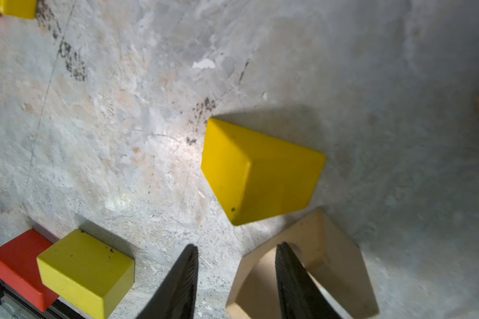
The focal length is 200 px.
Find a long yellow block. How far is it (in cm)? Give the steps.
Location: (85, 270)
Opposite edges: (51, 246), (124, 296)
Size in pixels = sqrt((124 - 51)**2 + (296 - 246)**2) = 88 px
Real size ~ 6.3 cm
Distance = focal length * real size / size in pixels = 200 * 6.3 / 88 = 14.3 cm
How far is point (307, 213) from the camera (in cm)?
9.9
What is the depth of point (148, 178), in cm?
12.4
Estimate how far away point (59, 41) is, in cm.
11.2
